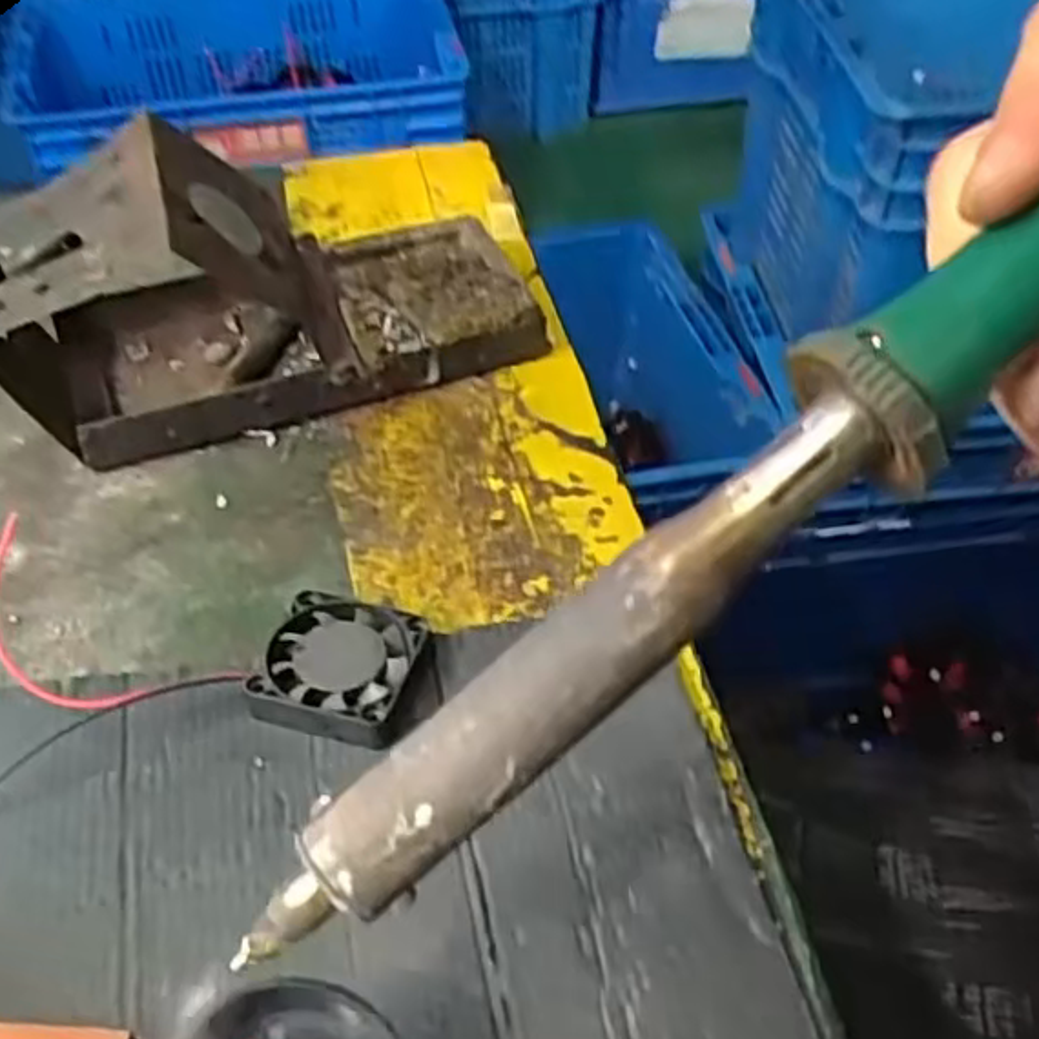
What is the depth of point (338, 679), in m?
0.301
